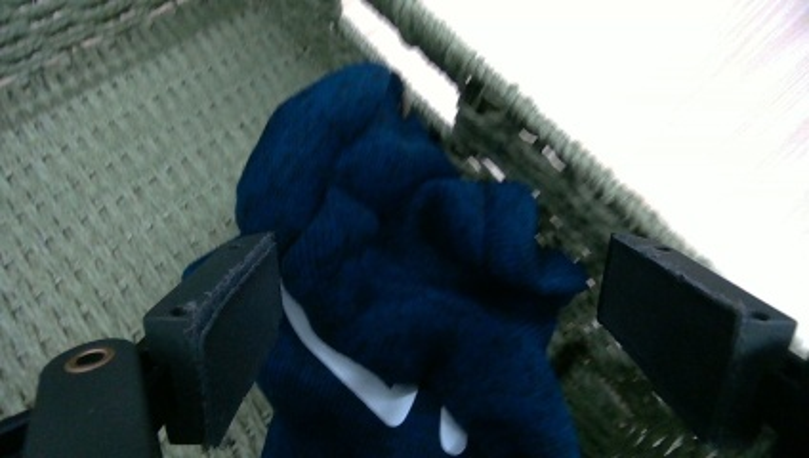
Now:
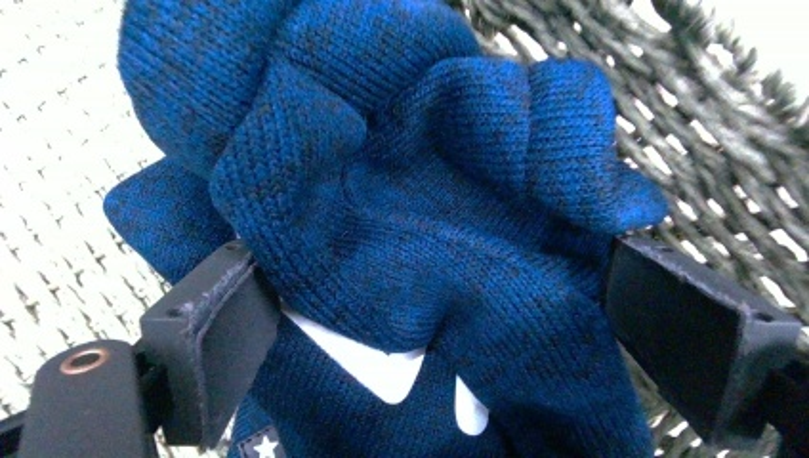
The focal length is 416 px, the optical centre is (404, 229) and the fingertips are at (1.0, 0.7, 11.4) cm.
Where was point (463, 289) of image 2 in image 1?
[443, 334]
